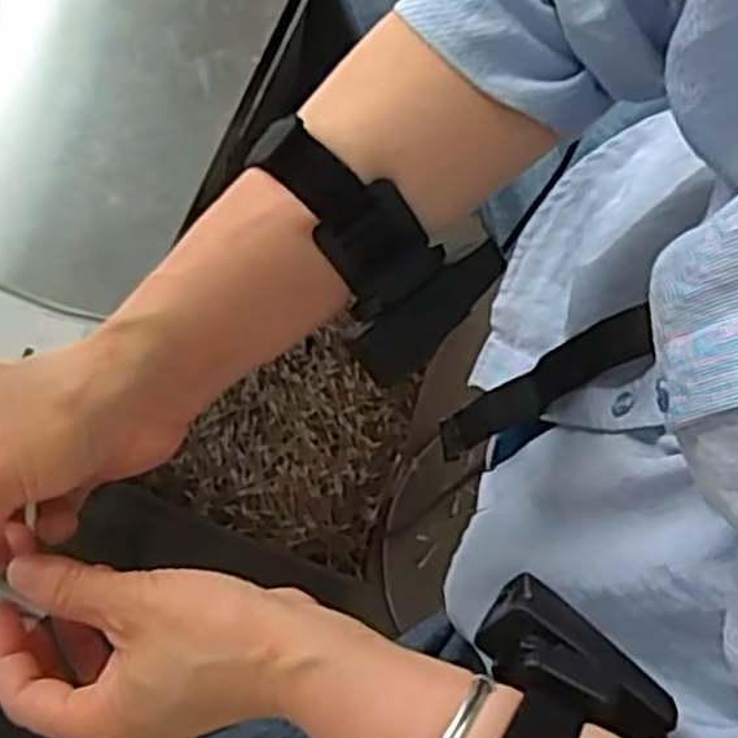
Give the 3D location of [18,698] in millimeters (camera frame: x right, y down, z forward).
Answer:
(-134, 126, 332)

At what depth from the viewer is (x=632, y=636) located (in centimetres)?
38.9

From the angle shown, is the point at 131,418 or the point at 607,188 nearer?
the point at 131,418

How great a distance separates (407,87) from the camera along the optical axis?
341 millimetres

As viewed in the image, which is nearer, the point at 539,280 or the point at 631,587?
the point at 631,587

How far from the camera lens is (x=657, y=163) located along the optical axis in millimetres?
486

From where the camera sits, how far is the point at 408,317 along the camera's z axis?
0.383 m

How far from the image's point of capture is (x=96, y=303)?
524 mm

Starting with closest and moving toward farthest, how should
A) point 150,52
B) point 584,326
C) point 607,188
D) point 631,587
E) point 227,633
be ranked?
1. point 227,633
2. point 631,587
3. point 584,326
4. point 607,188
5. point 150,52

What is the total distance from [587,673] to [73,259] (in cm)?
36.4

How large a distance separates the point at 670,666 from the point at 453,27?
263 millimetres

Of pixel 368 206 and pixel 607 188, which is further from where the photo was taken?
pixel 607 188

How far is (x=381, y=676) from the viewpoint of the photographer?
0.317 m

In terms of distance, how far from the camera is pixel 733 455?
26.1cm

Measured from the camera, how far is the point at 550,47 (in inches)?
13.39

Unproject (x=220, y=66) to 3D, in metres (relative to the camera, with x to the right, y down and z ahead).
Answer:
(-0.094, -0.188, 0.573)

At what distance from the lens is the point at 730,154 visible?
0.312 m

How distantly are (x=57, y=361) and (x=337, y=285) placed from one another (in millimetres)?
111

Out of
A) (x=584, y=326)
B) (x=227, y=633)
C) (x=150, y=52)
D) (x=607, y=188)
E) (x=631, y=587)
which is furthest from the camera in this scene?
(x=150, y=52)

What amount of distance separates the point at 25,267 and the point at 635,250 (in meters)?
0.333

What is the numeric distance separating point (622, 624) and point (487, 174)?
192 mm

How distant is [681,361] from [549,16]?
137 millimetres

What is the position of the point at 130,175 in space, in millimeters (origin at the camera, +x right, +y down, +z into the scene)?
(-146, -117, 548)
